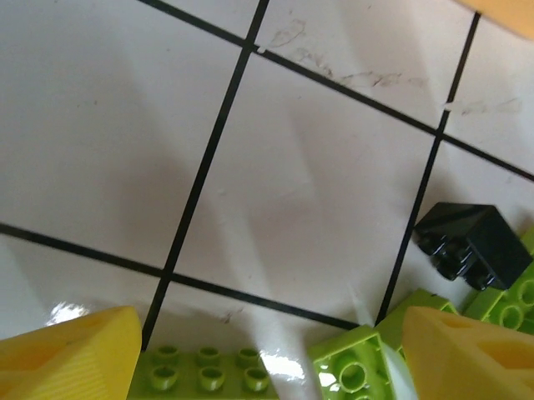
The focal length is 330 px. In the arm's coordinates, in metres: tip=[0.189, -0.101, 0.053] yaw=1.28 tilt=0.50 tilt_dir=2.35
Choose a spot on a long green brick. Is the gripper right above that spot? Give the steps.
Long green brick: at (204, 372)
Spot straight below the gripper: (241, 279)
Offset right in the image ≈ -0.017 m
Offset up in the image ≈ -0.027 m
Image right, in the arm's axes = (cos(yaw), sin(yaw)) = (cos(1.28), sin(1.28)) = (0.287, 0.958)
Image up, in the arm's axes = (-sin(yaw), cos(yaw)) = (-0.958, 0.287)
Move = offset right · image right + offset up · image up = -0.017 · (0.287, 0.958) + (-0.027) · (-0.958, 0.287) = (0.021, -0.024) m
Goal = tip + move = (0.189, -0.101) + (0.021, -0.024) = (0.210, -0.125) m
Length of the move = √(0.021² + (-0.024)²) = 0.032 m
Lined up (within 0.02 m)? 0.032 ≥ 0.02, so no
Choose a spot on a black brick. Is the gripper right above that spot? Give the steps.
Black brick: at (471, 246)
Spot straight below the gripper: (241, 279)
Offset right in the image ≈ 0.086 m
Offset up in the image ≈ 0.015 m
Image right, in the arm's axes = (cos(yaw), sin(yaw)) = (cos(1.28), sin(1.28)) = (0.287, 0.958)
Image up, in the arm's axes = (-sin(yaw), cos(yaw)) = (-0.958, 0.287)
Move = offset right · image right + offset up · image up = 0.086 · (0.287, 0.958) + 0.015 · (-0.958, 0.287) = (0.010, 0.087) m
Goal = tip + move = (0.189, -0.101) + (0.010, 0.087) = (0.199, -0.014) m
Length of the move = √(0.010² + 0.087²) = 0.088 m
Lined up (within 0.02 m)? 0.088 ≥ 0.02, so no
